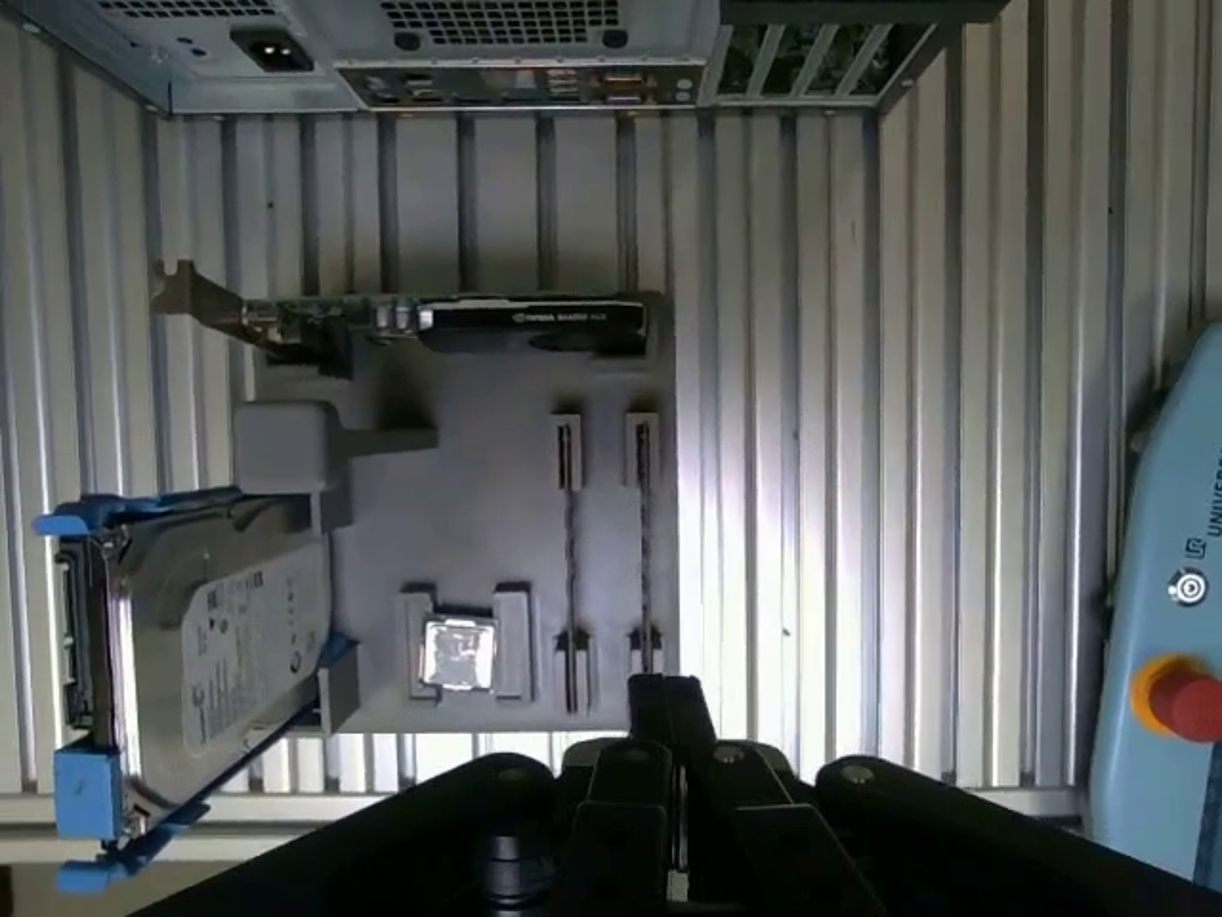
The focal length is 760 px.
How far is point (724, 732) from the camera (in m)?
0.38
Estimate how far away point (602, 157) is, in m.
0.36
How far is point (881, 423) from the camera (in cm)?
37.1
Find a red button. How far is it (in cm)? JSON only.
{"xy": [1186, 698], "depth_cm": 31.9}
